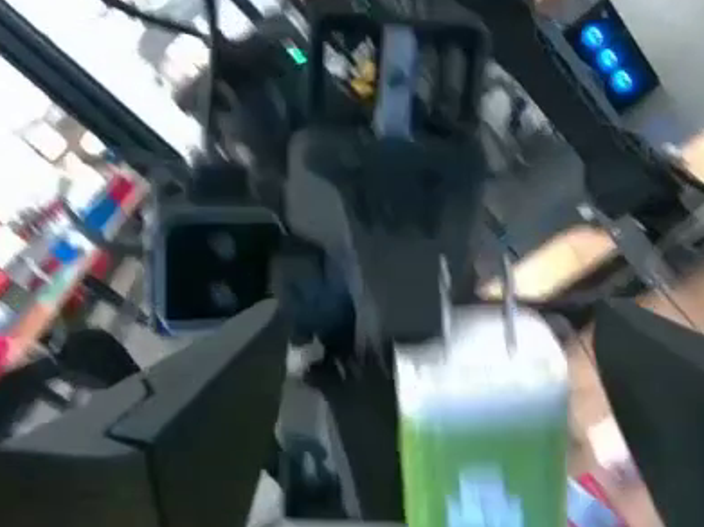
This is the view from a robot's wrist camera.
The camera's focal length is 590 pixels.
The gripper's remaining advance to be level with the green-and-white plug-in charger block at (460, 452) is 15 mm.
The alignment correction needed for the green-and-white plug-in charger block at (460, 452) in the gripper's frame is 6 mm right and 43 mm down.
